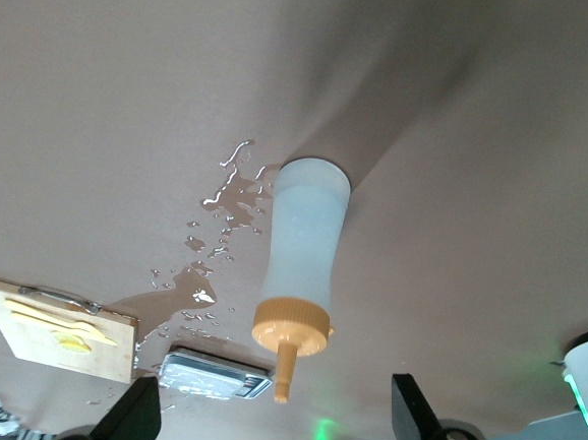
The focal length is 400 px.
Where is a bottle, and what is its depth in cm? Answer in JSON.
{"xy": [302, 255], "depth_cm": 29.2}
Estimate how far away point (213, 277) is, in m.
0.524
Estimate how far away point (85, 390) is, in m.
1.030
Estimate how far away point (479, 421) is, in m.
0.849
